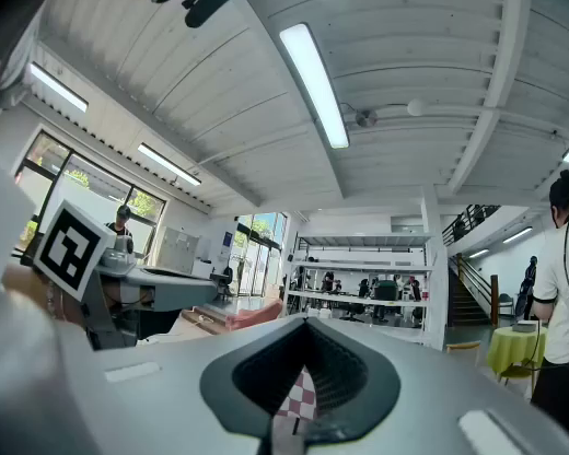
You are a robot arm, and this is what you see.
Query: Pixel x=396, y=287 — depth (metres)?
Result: 1.584 m.
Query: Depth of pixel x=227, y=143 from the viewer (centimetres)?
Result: 225.0 cm.
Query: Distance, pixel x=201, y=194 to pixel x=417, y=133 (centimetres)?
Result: 447.0 cm.
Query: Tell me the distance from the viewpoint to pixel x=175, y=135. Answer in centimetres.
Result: 210.9 cm.
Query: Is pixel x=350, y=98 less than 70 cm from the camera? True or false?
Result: False.
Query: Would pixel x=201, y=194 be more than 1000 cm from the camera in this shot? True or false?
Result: False.
